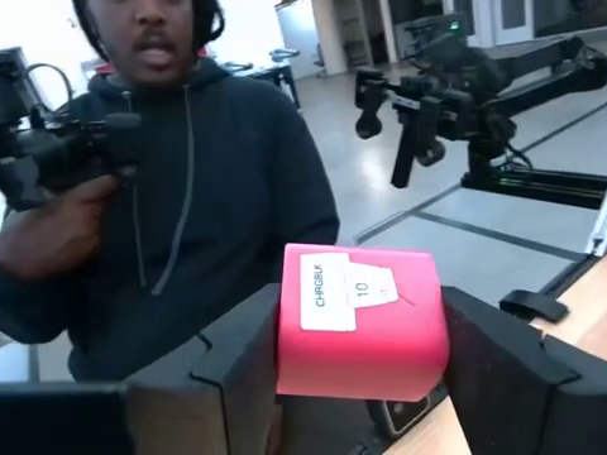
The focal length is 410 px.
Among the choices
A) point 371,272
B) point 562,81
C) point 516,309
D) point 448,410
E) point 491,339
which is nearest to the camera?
point 491,339

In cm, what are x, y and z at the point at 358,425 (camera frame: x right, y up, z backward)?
(4.7, -16.7, -34.1)

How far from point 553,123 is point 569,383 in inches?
147.44

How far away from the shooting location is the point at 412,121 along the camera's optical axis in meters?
0.572

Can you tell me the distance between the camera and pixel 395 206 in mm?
2700

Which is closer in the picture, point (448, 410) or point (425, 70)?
point (448, 410)

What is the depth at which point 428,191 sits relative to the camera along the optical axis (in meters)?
2.768

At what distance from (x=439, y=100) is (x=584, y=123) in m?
3.247

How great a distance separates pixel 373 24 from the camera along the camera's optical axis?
5.103 meters

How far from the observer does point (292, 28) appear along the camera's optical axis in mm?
5003

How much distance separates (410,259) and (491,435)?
4.2cm

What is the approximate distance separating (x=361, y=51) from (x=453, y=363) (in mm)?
5719

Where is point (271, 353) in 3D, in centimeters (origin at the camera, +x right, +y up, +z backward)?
(-0.7, -2.7, -8.7)

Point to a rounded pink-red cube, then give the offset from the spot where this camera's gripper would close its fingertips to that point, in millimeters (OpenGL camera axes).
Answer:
(361, 324), offset (-1, -2, 19)

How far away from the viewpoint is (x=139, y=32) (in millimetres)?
511

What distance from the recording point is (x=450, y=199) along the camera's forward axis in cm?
254.4

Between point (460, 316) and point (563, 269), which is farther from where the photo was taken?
point (563, 269)

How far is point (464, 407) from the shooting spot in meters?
0.084
